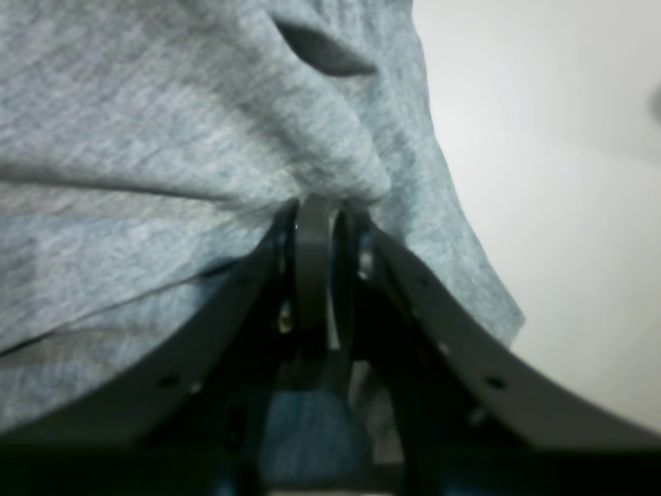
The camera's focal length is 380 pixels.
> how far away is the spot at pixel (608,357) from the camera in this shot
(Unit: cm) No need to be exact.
16 cm or so.
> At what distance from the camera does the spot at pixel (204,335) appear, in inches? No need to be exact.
3 in or so.
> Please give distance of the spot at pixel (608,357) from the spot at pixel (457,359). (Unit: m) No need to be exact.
Approximately 0.15 m.
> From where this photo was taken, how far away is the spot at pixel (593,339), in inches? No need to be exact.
About 6 in from the camera.
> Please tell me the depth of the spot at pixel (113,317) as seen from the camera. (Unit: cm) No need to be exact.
The camera is 12 cm from the spot at pixel (113,317).
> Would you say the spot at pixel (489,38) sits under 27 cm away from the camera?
yes
